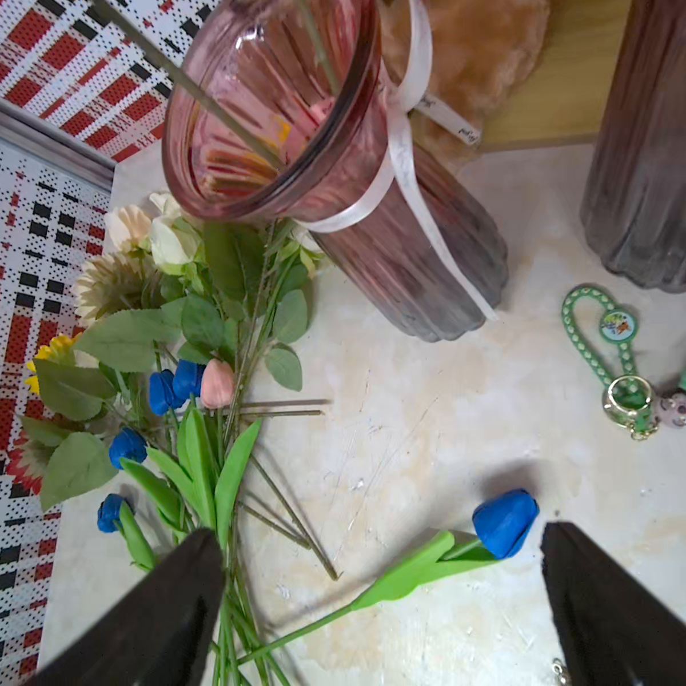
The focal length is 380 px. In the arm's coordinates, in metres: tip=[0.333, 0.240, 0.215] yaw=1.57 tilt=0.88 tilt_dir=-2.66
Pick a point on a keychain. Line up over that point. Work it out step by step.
Keychain: pixel (628, 391)
Where the gripper would land: (520, 497)
Error right in the picture ≈ 0.069 m
Error up in the picture ≈ 0.060 m
Picture right, in the arm's axes = (cos(yaw), sin(yaw)) = (cos(1.57), sin(1.57)) = (0.001, 1.000)
Picture up, in the arm's axes = (-sin(yaw), cos(yaw)) = (-1.000, 0.001)
Move = error right × picture right + error up × picture up = 0.069 × (0.001, 1.000) + 0.060 × (-1.000, 0.001) = (-0.060, 0.069) m
Goal = tip + move = (0.333, 0.240) + (-0.060, 0.069) = (0.273, 0.309) m
Length of the move = √((-0.060)² + 0.069²) = 0.091 m
Already lined up (within 0.02 m)? 0.091 ≥ 0.02, so no
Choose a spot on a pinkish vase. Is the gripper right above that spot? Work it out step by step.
Pinkish vase: pixel (251, 60)
Where the gripper would land: (520, 497)
Error right in the picture ≈ -0.057 m
Error up in the picture ≈ 0.171 m
Picture right, in the arm's axes = (cos(yaw), sin(yaw)) = (cos(1.57), sin(1.57)) = (0.001, 1.000)
Picture up, in the arm's axes = (-sin(yaw), cos(yaw)) = (-1.000, 0.001)
Move = error right × picture right + error up × picture up = -0.057 × (0.001, 1.000) + 0.171 × (-1.000, 0.001) = (-0.171, -0.057) m
Goal = tip + move = (0.333, 0.240) + (-0.171, -0.057) = (0.162, 0.183) m
Length of the move = √((-0.171)² + (-0.057)²) = 0.180 m
Lined up (within 0.02 m)? 0.180 ≥ 0.02, so no
